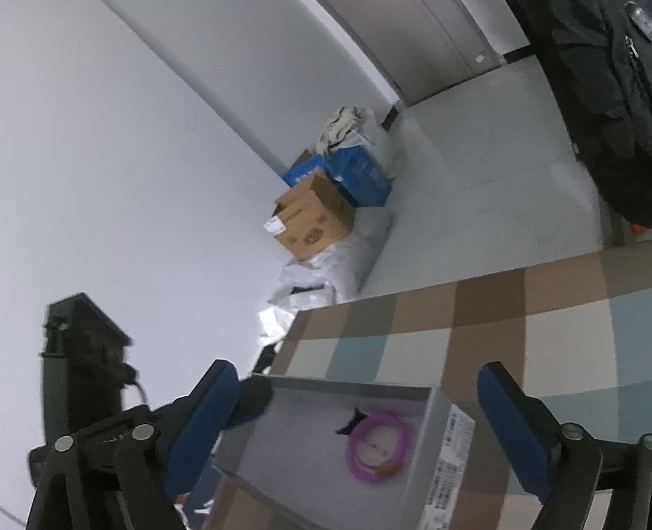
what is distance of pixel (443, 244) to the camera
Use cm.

96.8 centimeters

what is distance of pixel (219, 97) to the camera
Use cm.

124.3 centimeters

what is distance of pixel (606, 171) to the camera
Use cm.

26.2 centimeters

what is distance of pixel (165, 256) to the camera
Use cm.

99.2 centimeters

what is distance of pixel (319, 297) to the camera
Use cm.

114.5 centimeters

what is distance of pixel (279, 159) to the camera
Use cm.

142.0 centimeters

